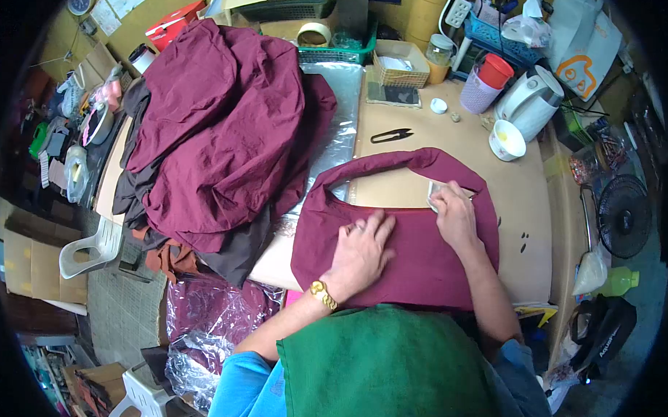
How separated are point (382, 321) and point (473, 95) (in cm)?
54.1

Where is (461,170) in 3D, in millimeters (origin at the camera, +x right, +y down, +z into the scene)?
(259, -78, 396)

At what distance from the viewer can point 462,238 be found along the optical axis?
1.026ft

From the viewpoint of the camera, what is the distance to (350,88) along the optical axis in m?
0.48

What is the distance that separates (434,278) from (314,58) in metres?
0.60

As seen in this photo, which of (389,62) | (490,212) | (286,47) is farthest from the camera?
(389,62)

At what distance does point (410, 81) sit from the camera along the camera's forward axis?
47.7cm

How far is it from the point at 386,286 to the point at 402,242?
0.275 feet

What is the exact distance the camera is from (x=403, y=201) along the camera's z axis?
418mm

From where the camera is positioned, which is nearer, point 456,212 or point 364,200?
point 456,212

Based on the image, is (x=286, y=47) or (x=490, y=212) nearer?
(x=286, y=47)

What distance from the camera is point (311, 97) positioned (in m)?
0.37

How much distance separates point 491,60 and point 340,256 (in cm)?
55.0

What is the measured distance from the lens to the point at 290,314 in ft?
1.01

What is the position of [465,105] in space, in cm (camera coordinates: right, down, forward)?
(34.3, -27.2, 46.7)

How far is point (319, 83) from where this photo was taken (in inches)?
14.88

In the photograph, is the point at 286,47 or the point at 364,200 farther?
the point at 364,200

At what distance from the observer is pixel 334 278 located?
322mm

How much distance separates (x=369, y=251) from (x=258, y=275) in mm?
220

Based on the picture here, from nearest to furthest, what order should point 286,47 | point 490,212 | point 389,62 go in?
point 286,47 < point 490,212 < point 389,62

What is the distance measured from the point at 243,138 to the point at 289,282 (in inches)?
10.21

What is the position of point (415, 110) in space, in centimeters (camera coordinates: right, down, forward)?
(19.8, -24.0, 48.2)

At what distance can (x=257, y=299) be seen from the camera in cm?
49.8
